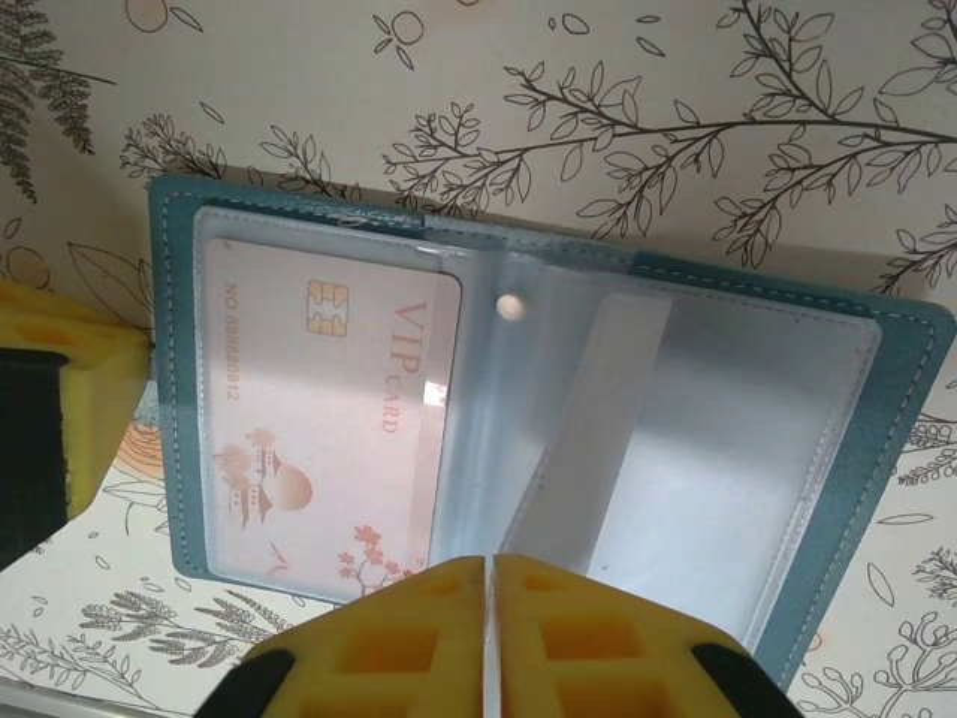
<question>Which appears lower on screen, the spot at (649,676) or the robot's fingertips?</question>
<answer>the spot at (649,676)</answer>
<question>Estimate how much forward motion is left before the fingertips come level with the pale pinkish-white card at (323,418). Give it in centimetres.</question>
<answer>around 4.4 cm</answer>
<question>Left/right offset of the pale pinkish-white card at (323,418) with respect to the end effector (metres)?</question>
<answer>0.037 m to the left</answer>
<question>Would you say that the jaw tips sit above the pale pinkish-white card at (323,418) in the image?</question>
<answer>no</answer>
